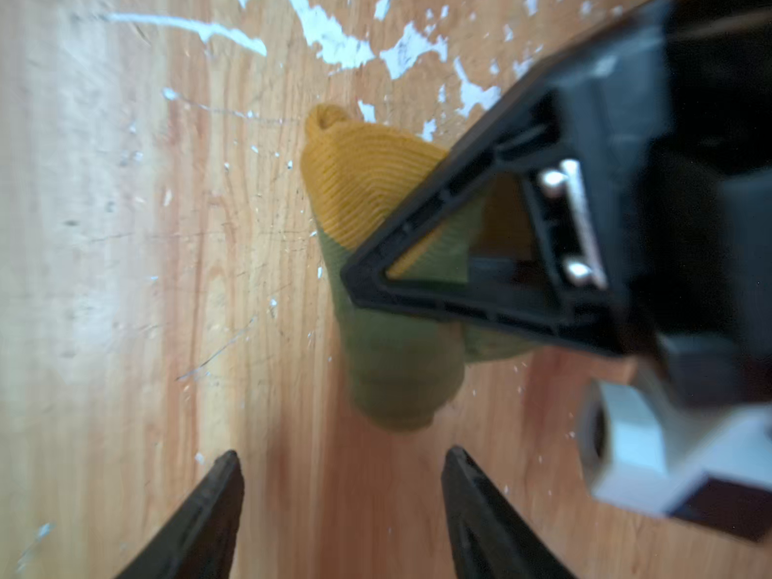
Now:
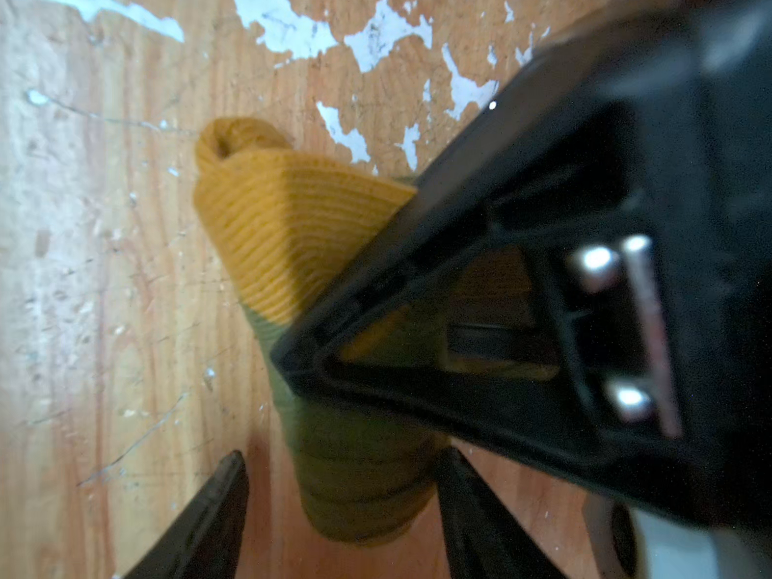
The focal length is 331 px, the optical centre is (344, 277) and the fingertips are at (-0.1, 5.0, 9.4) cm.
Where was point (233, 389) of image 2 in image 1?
[289, 317]
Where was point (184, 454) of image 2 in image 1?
[251, 364]
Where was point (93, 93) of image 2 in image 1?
[204, 91]
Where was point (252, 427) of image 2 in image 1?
[302, 349]
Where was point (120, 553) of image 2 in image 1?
[202, 437]
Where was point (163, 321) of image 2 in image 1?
[242, 260]
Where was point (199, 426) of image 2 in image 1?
[263, 344]
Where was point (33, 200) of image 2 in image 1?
[161, 165]
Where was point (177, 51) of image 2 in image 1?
[262, 62]
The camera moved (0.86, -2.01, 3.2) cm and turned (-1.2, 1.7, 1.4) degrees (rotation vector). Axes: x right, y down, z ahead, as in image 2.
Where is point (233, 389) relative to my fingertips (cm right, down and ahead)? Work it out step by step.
Match in image 1: (289, 317)
Lens distortion: small
Without the rotation = (289, 317) rotated by (1.2, -1.7, -1.4) degrees = (280, 312)
Disparity in y = 312 - 389 = -77 px
Pixels from centre = 312 - 277 = 35 px
Depth = (focal length * move down - pixels from centre * move ahead) / disparity = (331 * (-2.01) - 35 * 3.2) / (-77) = (-665.31 - 112) / (-77) = -777.31 / (-77) = 10.1 cm
Right of the camera ~ -3.4 cm
Down from the camera ~ 3.2 cm
From the fingertips = (right, down, depth) - fingertips = (-3.4, 3.2, 10.1) - (-0.1, 5.0, 9.4) = (-3.3, -1.8, 0.7) cm
Would closing now pinch that exact spot? maybe
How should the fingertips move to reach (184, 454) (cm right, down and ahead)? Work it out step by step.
Match in image 1: (251, 364)
Lens distortion: small
Without the rotation = (251, 364) rotated by (1.2, -1.7, -1.4) degrees = (243, 360)
Disparity in y = 360 - 454 = -94 px
Pixels from centre = 360 - 277 = 83 px
Depth = (focal length * move down - pixels from centre * move ahead) / disparity = (331 * (-2.01) - 83 * 3.2) / (-94) = (-665.31 - 265.6) / (-94) = -930.91 / (-94) = 9.9 cm
Right of the camera ~ -4.8 cm
Down from the camera ~ 5.0 cm
From the fingertips = (right, down, depth) - fingertips = (-4.8, 5.0, 9.9) - (-0.1, 5.0, 9.4) = (-4.7, 0.0, 0.5) cm
Would closing now pinch that exact spot? maybe
